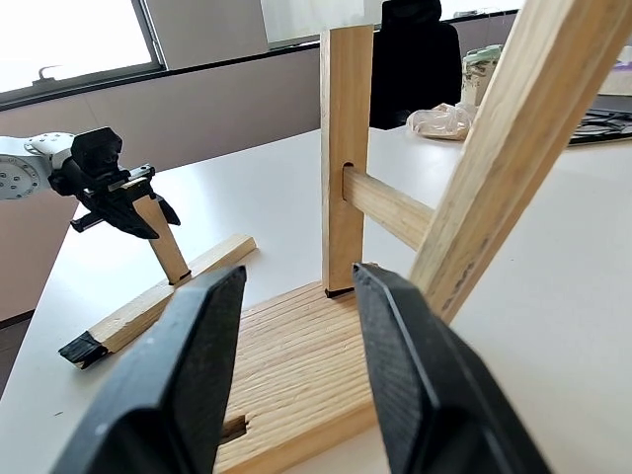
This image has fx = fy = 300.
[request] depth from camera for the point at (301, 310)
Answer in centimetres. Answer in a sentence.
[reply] Seen from the camera, the point at (301, 310) lies at a depth of 24.8 centimetres.
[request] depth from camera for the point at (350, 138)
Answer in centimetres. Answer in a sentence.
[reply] Seen from the camera, the point at (350, 138) lies at a depth of 21.2 centimetres.
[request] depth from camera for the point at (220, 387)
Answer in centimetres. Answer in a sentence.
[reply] Seen from the camera, the point at (220, 387) lies at a depth of 7.6 centimetres.
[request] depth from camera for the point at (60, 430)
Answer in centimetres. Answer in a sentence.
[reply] Seen from the camera, the point at (60, 430) lies at a depth of 23.3 centimetres.
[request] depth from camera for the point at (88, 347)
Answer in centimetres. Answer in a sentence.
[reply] Seen from the camera, the point at (88, 347) lies at a depth of 28.2 centimetres.
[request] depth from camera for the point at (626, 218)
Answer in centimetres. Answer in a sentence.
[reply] Seen from the camera, the point at (626, 218) lies at a depth of 31.4 centimetres.
